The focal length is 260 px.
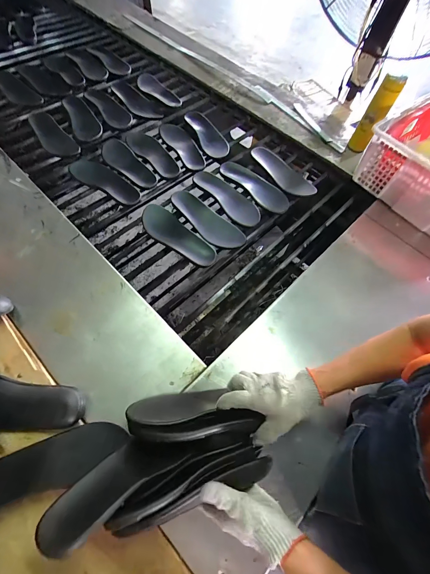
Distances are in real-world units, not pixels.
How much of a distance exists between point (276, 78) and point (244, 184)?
6.295 feet

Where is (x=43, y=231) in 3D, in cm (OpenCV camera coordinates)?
(-44.4, -14.2, 68.3)

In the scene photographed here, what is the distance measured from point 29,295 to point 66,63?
103.1cm

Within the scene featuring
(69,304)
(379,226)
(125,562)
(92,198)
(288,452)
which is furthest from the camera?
(92,198)

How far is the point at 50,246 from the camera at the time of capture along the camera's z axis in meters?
0.672

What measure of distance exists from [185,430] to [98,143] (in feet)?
3.022

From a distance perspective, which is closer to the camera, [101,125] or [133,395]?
[133,395]

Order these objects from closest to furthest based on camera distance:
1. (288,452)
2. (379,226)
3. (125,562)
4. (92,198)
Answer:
(125,562)
(288,452)
(379,226)
(92,198)

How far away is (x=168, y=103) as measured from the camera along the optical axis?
0.989 meters

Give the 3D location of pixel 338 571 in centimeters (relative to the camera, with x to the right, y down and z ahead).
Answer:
(15.1, 34.6, 32.2)

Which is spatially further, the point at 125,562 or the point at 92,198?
the point at 92,198

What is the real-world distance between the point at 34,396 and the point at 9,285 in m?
0.285

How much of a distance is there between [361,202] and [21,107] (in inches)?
47.89

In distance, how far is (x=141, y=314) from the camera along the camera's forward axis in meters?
0.616

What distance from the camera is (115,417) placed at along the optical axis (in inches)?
19.63

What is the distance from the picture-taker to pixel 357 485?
0.387 m

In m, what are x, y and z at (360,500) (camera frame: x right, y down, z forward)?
(0.204, 0.301, 0.372)

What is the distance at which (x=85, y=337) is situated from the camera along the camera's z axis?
57.2cm

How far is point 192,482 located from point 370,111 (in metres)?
1.057

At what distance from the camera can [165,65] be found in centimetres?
110.1

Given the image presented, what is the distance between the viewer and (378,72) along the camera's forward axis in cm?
109.0

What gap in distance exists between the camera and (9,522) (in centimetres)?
43.1

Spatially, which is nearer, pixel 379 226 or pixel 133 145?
pixel 379 226
